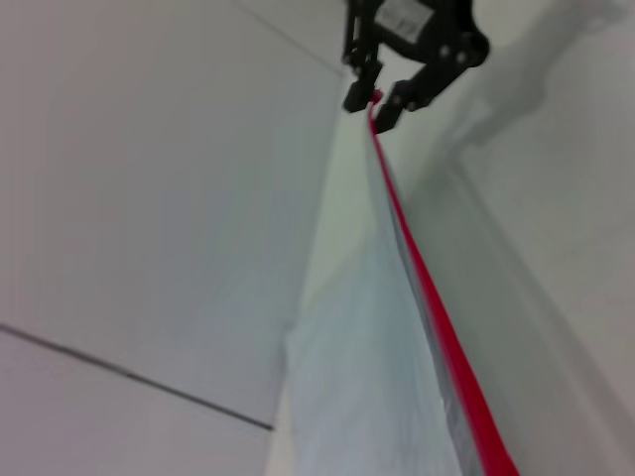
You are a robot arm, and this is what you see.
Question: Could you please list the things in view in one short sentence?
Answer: There is a black gripper, a long red strip along the edge of something pale, and plain grey and off-white surfaces.

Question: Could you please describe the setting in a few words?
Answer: Plain, pale grey and off-white surroundings

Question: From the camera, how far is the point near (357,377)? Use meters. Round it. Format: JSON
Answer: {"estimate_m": 0.38}

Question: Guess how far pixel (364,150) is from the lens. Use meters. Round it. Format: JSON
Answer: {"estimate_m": 0.53}

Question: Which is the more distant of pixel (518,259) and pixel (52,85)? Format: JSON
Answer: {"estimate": "pixel (52,85)"}

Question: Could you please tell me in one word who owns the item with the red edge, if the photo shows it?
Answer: Unknown

